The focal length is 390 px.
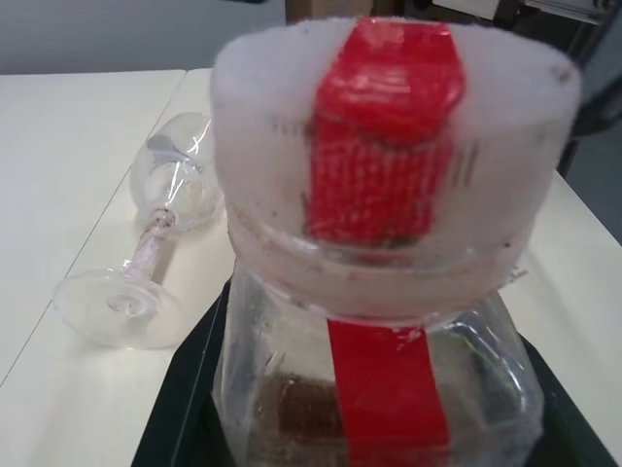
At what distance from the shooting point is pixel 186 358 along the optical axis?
68 millimetres

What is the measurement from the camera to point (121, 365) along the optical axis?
22.0 centimetres

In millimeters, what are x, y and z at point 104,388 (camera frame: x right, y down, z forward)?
(-114, 84, 211)

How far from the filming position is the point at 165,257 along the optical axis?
28.1 centimetres

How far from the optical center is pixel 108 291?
0.20 metres

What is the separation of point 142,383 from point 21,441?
2.34 inches

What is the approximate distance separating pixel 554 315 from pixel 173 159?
0.923 feet

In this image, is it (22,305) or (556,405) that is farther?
(22,305)

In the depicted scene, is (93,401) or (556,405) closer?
(556,405)

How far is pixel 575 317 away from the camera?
9.67 inches

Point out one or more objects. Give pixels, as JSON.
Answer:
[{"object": "bottle", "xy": [390, 293]}]

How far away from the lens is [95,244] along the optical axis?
29.3cm

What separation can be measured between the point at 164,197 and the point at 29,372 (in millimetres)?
132

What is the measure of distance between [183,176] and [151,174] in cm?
2.3

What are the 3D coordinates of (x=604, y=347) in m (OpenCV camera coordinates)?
(0.179, 0.068, 0.231)

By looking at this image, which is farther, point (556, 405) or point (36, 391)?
point (36, 391)

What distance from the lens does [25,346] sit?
230 millimetres

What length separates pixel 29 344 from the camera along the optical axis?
23.1cm
